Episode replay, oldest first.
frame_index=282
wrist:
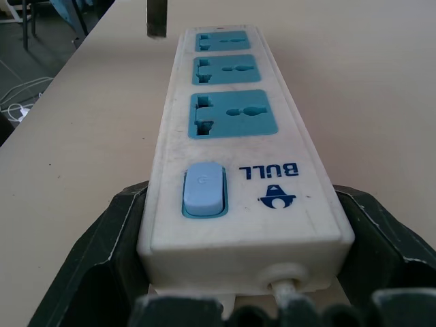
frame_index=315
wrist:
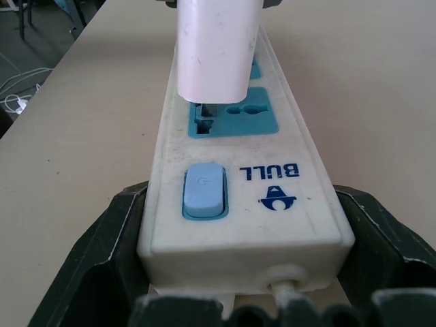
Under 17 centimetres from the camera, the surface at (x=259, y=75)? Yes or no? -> yes
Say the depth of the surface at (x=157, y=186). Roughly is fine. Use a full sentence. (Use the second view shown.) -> From the lens, the surface at (x=157, y=186) is about 8 centimetres away.
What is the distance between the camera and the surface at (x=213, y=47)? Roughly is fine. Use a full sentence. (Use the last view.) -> The surface at (x=213, y=47) sits 7 centimetres from the camera.
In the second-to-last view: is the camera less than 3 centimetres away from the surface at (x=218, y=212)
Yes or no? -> no
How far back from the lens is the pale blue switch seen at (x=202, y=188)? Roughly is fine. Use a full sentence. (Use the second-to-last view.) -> The estimated depth of the pale blue switch seen at (x=202, y=188) from the camera is 7 centimetres.
